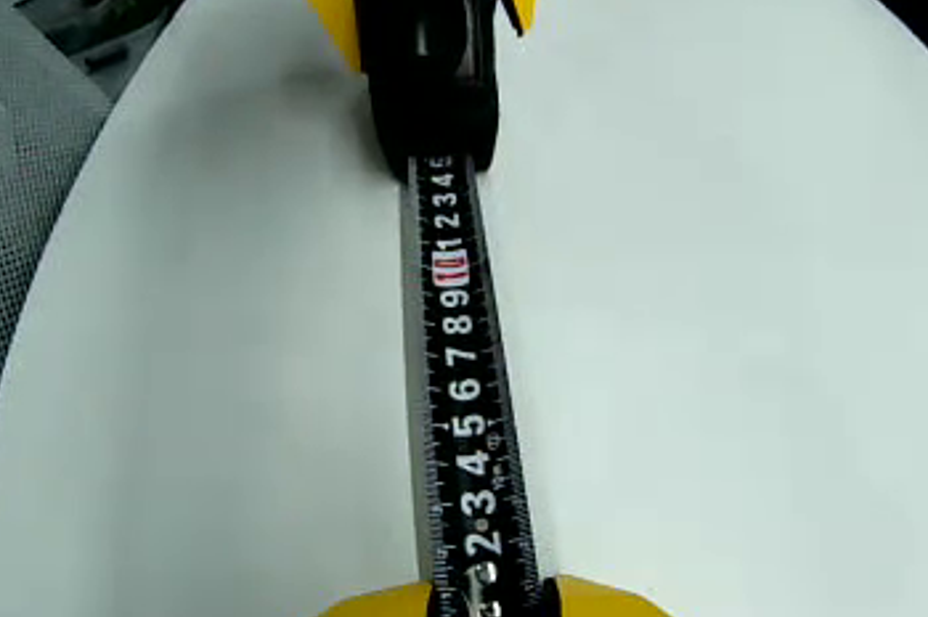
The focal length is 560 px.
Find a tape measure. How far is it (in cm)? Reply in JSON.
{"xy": [483, 573], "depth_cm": 11.7}
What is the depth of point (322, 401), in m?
0.16
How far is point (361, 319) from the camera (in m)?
0.17
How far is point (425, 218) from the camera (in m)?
0.18
